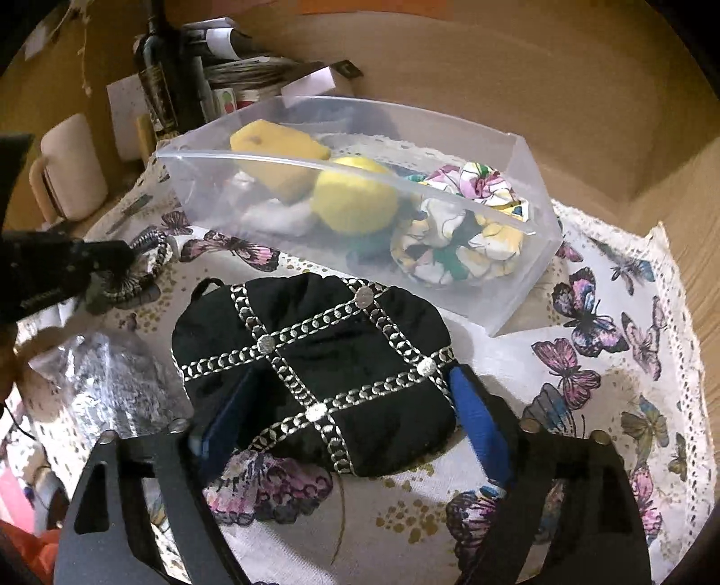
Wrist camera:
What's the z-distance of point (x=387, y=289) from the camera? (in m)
0.134 m
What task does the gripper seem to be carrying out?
Picking up a black pouch
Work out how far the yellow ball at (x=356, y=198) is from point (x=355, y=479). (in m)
0.125 m
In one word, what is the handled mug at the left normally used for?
Drinking
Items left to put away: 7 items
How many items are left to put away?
7 items
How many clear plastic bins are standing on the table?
There is one clear plastic bin.
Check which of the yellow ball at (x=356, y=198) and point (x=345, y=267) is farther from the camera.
point (x=345, y=267)
